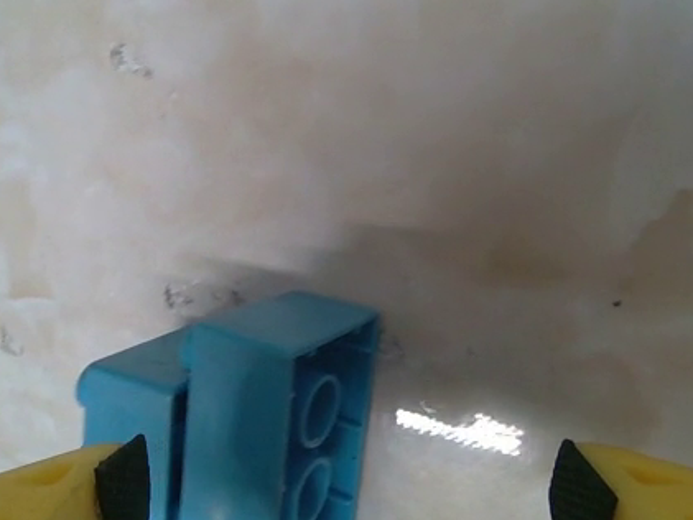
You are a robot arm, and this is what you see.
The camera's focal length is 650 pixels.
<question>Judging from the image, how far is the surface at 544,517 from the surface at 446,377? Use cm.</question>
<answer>3.1cm</answer>
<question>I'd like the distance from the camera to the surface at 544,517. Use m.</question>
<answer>0.121m</answer>
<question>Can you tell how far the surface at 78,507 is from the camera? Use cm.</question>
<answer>7.4cm</answer>
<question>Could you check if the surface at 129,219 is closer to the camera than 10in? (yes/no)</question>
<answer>yes</answer>
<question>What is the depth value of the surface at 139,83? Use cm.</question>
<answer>14.0cm</answer>
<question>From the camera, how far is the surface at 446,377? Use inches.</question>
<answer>4.9in</answer>
